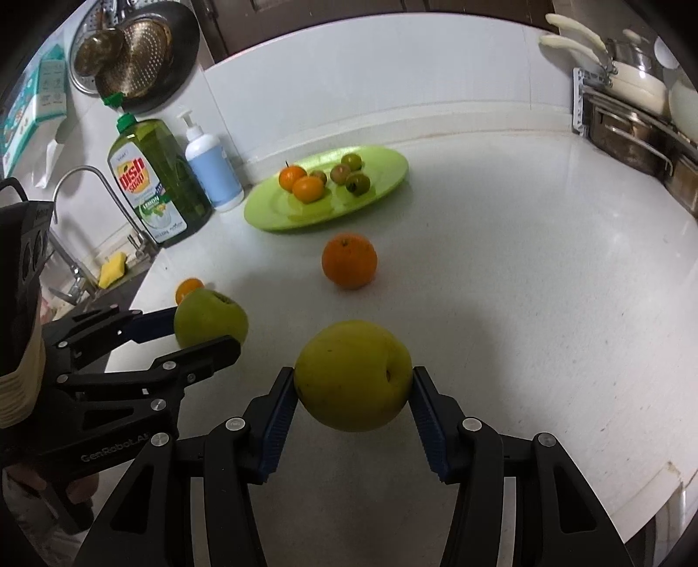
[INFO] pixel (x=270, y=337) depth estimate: 19.9 cm
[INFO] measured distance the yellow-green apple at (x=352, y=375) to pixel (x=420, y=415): 3.1 cm
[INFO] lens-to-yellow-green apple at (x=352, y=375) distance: 9.6 cm
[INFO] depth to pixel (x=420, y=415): 9.4 cm
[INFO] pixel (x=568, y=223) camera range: 20.0 cm
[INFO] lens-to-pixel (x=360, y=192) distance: 28.6 cm
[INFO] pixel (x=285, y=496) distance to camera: 12.0 cm
